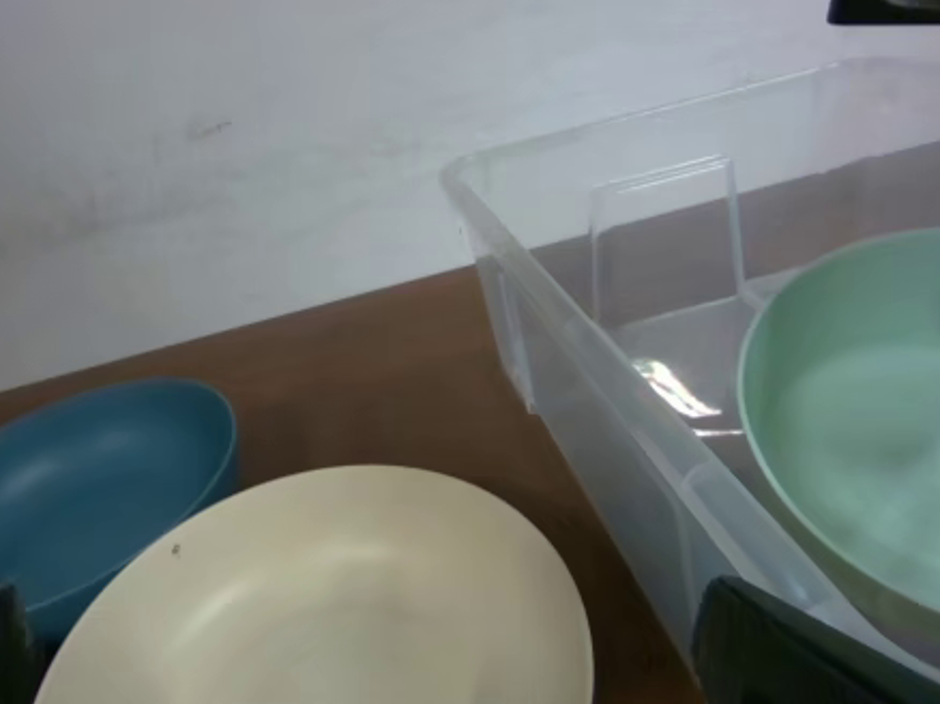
Which direction and how far sideways to align the fingertips with the container @ <649, 217>? Estimate: 17.7 centimeters right.
Straight-line distance, gripper fingertips to the mint green bowl @ <900, 426>? It measures 20.6 centimeters.
Hey, is the round cream shallow bowl @ <348, 619> within 30 centimeters of your fingertips right now? (yes/no) yes
How far forward is the container @ <649, 217>, measured from the fingertips along where the gripper points? Roughly 37.4 centimeters ahead of the tips.
